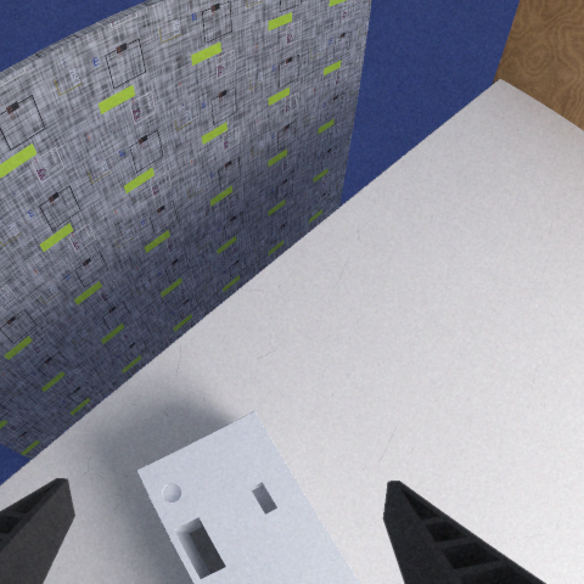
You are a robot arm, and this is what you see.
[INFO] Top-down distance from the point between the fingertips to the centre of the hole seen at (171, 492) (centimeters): 6.2
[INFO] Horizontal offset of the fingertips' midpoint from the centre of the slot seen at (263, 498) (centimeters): 2.8
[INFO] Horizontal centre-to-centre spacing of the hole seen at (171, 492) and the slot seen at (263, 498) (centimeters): 6.6
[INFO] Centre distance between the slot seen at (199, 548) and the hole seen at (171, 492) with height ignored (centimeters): 4.5
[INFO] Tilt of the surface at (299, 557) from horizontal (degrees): 0
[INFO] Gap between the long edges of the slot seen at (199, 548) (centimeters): 2.0
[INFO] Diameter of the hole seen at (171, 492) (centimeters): 1.4
